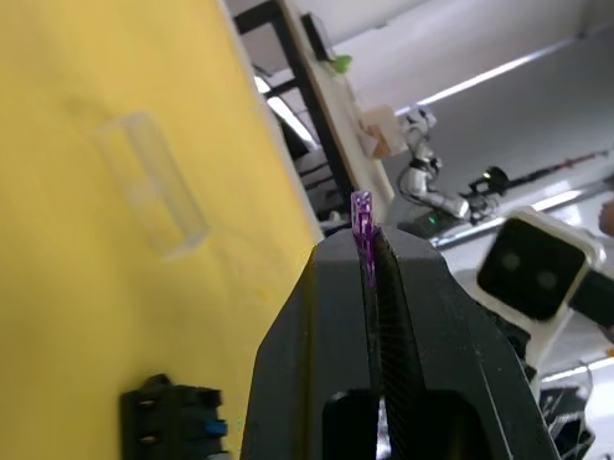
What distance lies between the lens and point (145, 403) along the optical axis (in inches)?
8.19

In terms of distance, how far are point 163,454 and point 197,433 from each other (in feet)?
0.053

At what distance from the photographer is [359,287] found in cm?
7.2

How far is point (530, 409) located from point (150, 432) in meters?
0.180

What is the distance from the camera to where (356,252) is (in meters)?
0.081

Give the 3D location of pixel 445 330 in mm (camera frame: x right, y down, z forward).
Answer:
(18, 13, 65)

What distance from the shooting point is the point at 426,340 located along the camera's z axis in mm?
64

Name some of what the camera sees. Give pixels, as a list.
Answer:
- clear cover (155, 182)

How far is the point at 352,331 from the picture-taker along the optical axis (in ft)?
0.212

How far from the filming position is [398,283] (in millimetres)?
74

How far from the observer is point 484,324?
0.067 m

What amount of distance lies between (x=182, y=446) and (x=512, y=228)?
0.192 metres

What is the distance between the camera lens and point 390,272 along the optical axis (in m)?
0.078

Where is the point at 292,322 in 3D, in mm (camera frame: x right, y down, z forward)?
(-2, 13, 70)

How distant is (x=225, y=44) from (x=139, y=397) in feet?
1.614
